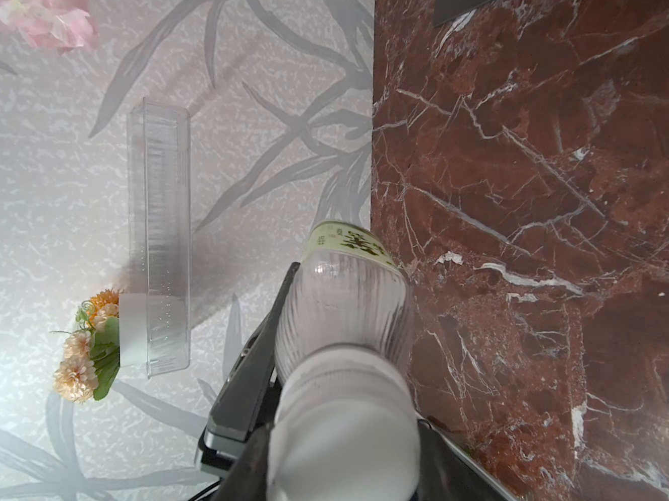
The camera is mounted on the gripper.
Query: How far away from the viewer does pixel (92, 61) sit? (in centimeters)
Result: 50.5 cm
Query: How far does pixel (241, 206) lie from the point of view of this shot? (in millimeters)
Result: 616 mm
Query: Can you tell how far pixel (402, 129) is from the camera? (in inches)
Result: 21.1 in
